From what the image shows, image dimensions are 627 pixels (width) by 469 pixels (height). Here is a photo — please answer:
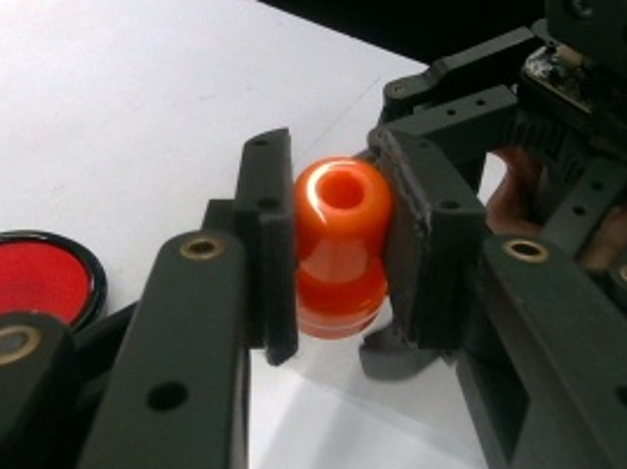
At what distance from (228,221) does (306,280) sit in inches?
0.88

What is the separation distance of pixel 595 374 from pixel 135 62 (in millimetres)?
379

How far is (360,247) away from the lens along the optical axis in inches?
3.82

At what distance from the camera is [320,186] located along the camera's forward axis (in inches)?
3.86

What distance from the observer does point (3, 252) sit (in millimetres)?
207

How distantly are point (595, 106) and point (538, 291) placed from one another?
11.2 centimetres

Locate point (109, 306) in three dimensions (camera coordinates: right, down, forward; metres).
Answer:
(-0.087, 0.030, 0.214)

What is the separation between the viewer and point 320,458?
0.19 meters

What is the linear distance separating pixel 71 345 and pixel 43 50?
0.36 m

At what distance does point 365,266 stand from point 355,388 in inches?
4.91

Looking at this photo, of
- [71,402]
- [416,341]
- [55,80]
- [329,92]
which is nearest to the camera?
[71,402]

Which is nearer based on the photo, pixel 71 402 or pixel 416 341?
pixel 71 402

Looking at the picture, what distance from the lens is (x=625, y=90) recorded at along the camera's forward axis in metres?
0.16

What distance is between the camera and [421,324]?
87 millimetres

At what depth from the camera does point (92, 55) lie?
1.188ft

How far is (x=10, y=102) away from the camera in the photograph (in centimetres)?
30.2

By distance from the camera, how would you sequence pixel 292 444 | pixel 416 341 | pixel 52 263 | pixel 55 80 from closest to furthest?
pixel 416 341 < pixel 292 444 < pixel 52 263 < pixel 55 80

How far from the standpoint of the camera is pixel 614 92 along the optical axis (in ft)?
0.51

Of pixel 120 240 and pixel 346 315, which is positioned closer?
pixel 346 315

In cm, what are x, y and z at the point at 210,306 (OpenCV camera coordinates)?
(-1.3, 0.9, 6.3)

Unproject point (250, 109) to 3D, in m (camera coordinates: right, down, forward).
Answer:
(-0.044, -0.088, 0.352)

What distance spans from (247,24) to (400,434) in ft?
1.26

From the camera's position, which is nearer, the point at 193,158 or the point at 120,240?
the point at 120,240
